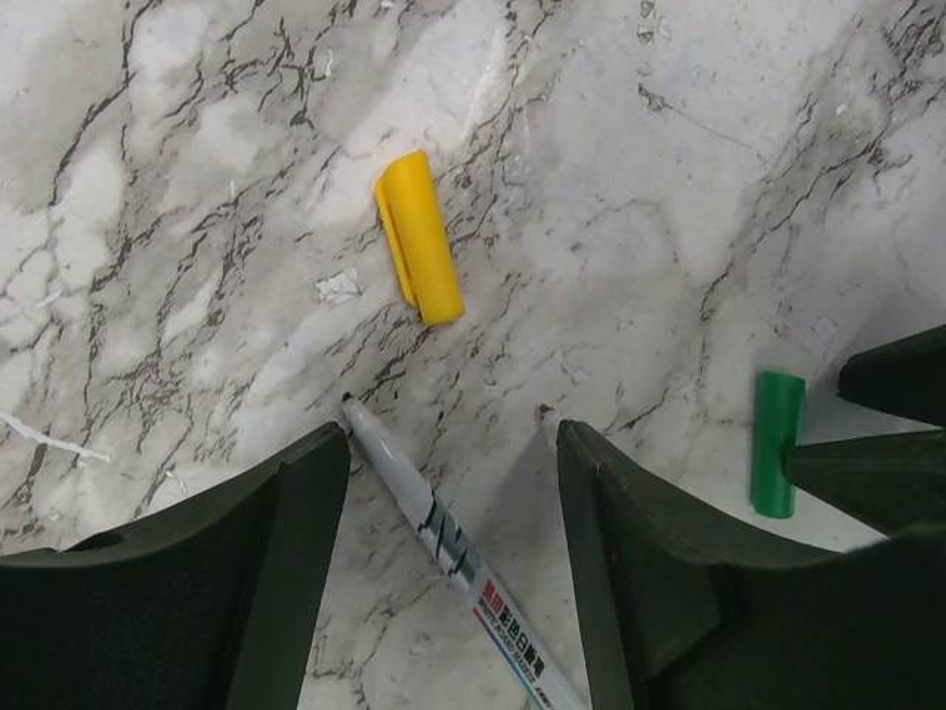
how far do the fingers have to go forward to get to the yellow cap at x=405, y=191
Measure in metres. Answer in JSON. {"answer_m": 0.040}
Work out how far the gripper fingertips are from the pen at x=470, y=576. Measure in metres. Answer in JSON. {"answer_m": 0.042}
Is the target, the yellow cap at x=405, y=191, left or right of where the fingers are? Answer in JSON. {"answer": "left"}
